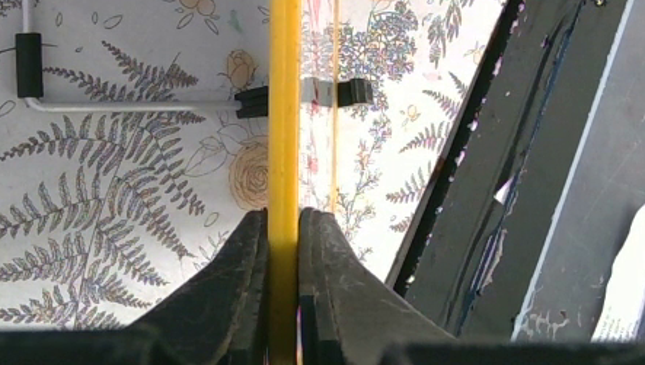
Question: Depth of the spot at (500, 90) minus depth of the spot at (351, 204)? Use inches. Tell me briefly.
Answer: Around 2.9 inches, I think.

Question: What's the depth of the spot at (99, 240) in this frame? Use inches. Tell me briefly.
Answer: About 11.0 inches.

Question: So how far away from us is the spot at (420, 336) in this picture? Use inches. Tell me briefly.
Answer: 3.0 inches from the camera.

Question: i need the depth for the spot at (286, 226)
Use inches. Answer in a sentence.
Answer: The spot at (286, 226) sits about 4.5 inches away.

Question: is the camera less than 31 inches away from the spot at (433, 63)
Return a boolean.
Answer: true

